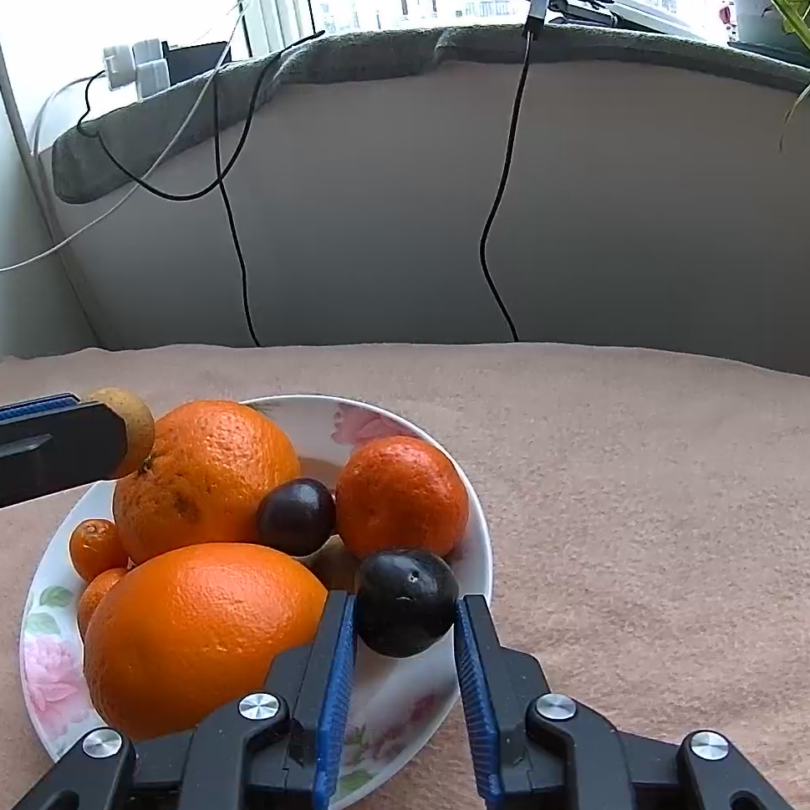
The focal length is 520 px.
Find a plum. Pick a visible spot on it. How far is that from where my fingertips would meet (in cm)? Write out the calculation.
Where the fingertips would meet: at (404, 621), depth ≈ 12.9 cm
Plum: at (405, 601), depth ≈ 11.5 cm
Ahead = object depth − fingertip depth = 11.5 − 12.9 = -1.4 cm
Right of the fingertips ≈ 0.0 cm
Down from the fingertips ≈ -0.9 cm
Straight-line distance = √(ahead² + right² + down²) = √((-1.4)² + 0.0² + (-0.9)²) = 1.7 cm
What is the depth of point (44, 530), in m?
0.234
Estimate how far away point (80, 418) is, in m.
0.102
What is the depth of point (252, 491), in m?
0.160
